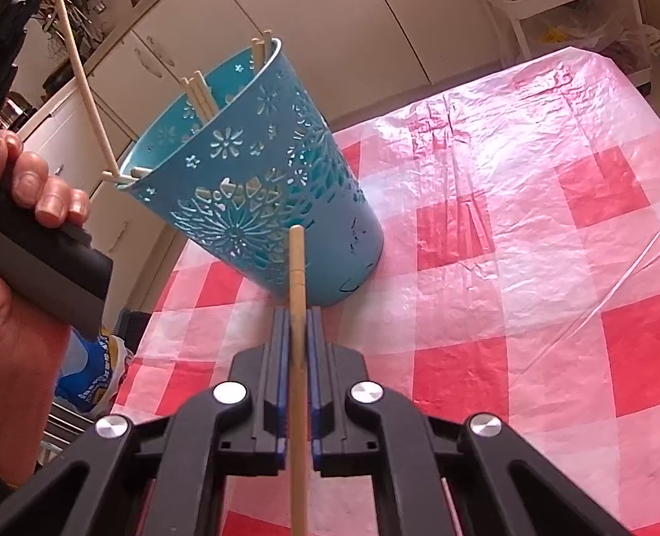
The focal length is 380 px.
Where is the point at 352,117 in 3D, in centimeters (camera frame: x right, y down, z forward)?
(8.1, -49.2, 117.7)

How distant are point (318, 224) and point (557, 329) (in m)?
0.146

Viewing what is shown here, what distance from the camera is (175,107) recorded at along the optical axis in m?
0.246

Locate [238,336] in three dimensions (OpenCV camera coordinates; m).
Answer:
(-0.074, 0.057, 0.302)

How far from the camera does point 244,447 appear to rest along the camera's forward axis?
70 mm

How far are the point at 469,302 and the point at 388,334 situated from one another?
0.054 meters

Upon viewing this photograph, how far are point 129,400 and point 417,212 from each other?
317mm

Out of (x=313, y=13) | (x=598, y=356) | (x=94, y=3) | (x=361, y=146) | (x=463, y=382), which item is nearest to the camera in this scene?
(x=598, y=356)

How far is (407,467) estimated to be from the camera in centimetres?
6.1

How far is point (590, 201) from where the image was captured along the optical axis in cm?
19.6

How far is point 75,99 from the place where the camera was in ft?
3.632

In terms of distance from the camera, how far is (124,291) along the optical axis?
4.123ft

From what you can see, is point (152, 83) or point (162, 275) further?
point (162, 275)

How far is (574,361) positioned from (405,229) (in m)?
0.156

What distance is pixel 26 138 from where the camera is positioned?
923mm

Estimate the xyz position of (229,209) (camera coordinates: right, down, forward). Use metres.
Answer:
(-0.051, -0.030, 0.186)

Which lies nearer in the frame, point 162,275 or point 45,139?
point 45,139

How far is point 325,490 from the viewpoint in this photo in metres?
0.189

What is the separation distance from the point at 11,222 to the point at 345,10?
3.330ft

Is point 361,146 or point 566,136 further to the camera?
point 361,146

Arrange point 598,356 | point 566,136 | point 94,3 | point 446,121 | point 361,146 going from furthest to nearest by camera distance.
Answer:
point 94,3
point 361,146
point 446,121
point 566,136
point 598,356

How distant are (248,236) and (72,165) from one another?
1.304m

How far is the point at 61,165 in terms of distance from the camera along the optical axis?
3.473 ft
